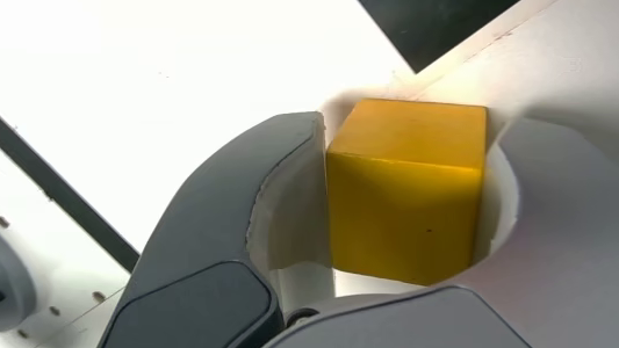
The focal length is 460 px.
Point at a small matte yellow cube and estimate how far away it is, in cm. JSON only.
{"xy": [405, 160], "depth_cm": 11.3}
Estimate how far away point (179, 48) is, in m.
0.166
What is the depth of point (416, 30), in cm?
13.7
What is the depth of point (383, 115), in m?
0.138
